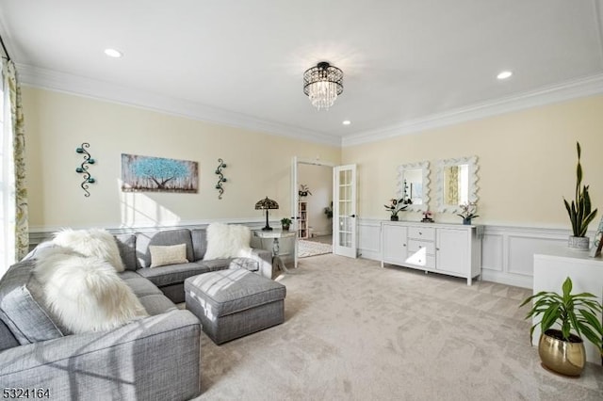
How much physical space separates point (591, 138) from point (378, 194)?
312 cm

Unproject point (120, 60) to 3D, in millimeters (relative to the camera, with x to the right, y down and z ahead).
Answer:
(-2011, -1551, 2832)

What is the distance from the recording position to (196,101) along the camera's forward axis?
3.99 metres

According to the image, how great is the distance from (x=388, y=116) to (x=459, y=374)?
4.03 m

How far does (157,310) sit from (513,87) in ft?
16.0

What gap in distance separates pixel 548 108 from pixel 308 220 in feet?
21.7

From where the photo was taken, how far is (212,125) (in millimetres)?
4332

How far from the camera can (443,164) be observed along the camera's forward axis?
4.54m

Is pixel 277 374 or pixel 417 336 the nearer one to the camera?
pixel 277 374

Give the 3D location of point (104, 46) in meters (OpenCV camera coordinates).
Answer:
(-1.98, -1.55, 2.57)

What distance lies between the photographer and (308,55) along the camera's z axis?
105 inches

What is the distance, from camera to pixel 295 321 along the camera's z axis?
2660mm

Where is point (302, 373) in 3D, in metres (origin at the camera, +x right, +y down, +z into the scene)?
(0.01, 1.27, 1.87)

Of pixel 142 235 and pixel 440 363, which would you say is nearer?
pixel 440 363

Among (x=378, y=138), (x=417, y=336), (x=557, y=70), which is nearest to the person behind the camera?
(x=417, y=336)

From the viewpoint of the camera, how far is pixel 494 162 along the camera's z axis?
3998 mm

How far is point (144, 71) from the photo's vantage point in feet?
10.1

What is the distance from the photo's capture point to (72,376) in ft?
4.18

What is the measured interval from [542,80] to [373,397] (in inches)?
164

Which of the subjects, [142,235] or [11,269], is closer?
[11,269]

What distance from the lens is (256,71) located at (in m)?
3.03

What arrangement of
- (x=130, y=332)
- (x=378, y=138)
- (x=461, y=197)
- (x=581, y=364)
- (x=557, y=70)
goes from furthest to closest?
(x=378, y=138) → (x=461, y=197) → (x=557, y=70) → (x=581, y=364) → (x=130, y=332)

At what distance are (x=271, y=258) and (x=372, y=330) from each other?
182cm
